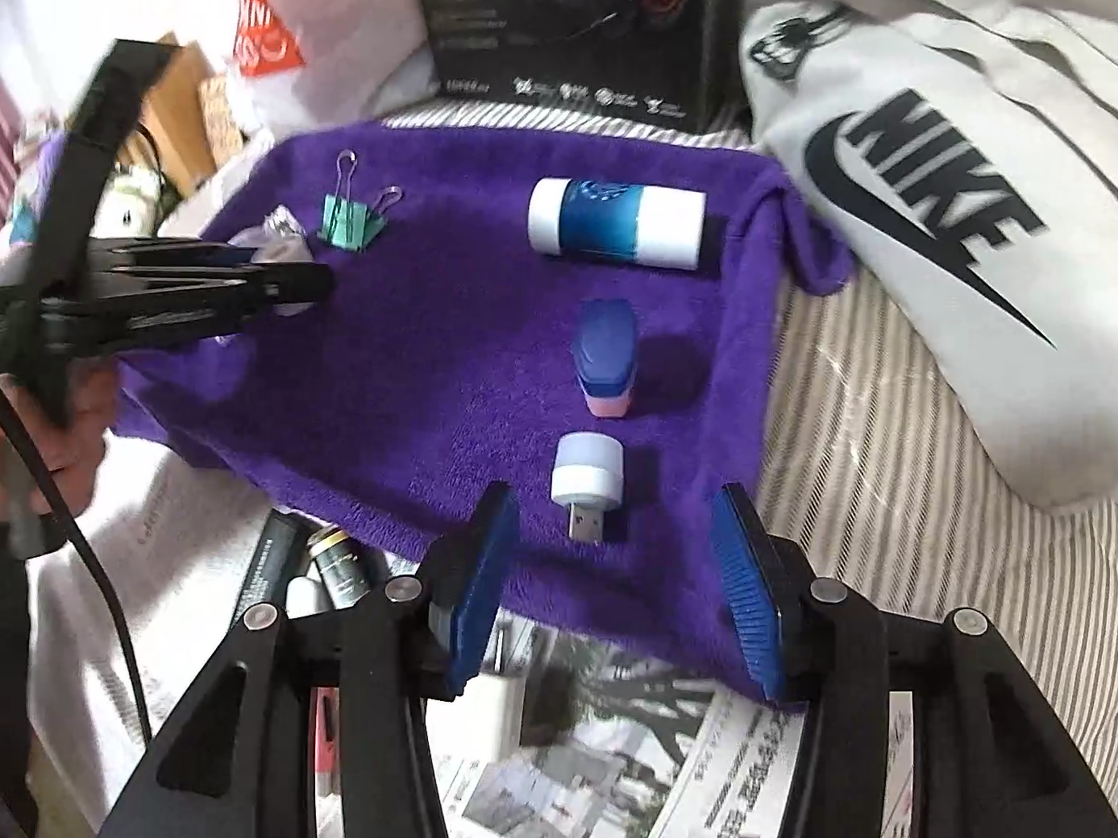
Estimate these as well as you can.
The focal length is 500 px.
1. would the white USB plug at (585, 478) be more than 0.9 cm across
Yes
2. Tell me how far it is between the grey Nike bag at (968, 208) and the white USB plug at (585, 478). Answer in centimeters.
It comes to 16.4 cm.
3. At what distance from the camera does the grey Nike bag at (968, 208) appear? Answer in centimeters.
Depth: 13.9 cm.
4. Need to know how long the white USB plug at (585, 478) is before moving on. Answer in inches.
It measures roughly 1.4 in.
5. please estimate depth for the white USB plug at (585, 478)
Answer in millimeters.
Around 149 mm.
